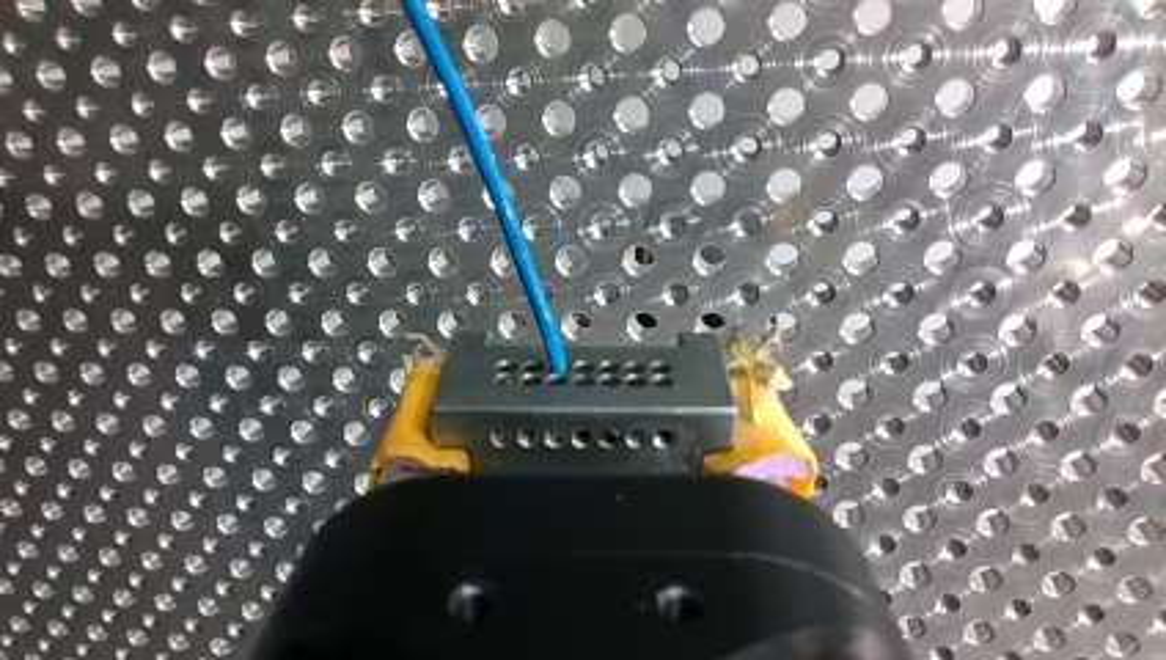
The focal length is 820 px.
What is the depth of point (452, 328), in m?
0.26
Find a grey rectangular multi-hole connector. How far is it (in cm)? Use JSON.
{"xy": [636, 413], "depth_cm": 11.7}
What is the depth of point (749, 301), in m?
0.23
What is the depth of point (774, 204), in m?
0.22
